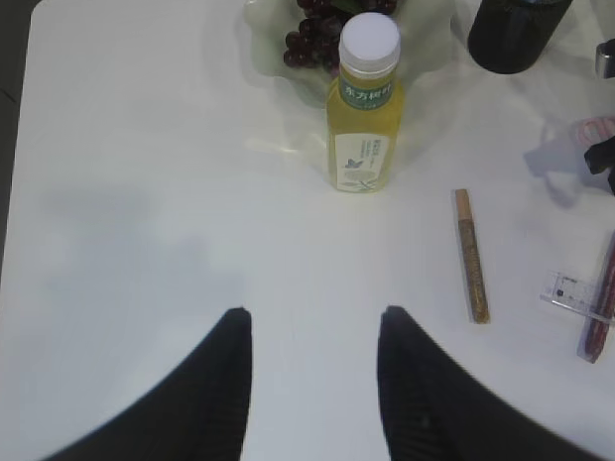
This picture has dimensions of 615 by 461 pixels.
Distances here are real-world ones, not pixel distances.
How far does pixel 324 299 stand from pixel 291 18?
31.3 centimetres

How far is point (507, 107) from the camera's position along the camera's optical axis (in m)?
0.517

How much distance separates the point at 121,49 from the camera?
0.569 metres

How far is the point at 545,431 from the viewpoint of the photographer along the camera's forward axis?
0.072m

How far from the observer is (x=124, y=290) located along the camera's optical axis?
0.478 metres

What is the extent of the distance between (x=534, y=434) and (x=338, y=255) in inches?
16.01

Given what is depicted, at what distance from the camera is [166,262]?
48.5 centimetres

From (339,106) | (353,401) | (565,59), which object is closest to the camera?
(339,106)

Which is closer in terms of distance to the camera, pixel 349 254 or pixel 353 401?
pixel 353 401

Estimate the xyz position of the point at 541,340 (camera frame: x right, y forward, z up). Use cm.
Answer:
(20.8, 44.3, -9.8)

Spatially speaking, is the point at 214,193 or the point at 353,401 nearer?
the point at 353,401

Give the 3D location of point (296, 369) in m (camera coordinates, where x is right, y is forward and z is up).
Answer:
(-0.010, 0.447, -0.125)

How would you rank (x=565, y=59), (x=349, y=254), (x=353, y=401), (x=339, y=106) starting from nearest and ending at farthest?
(x=339, y=106) → (x=353, y=401) → (x=349, y=254) → (x=565, y=59)

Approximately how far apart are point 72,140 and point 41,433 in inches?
11.60

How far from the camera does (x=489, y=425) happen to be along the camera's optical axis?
0.072 m

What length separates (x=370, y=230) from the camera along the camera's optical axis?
19.00 inches

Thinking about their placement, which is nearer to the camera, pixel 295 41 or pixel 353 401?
pixel 353 401

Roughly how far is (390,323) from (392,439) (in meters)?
0.024

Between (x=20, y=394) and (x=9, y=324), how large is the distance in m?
0.067

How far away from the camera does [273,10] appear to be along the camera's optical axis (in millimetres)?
523

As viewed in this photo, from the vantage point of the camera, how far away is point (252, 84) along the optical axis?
54.3 centimetres

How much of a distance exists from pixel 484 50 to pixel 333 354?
1.155 feet

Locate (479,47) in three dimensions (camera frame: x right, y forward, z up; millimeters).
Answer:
(184, 520, 197)
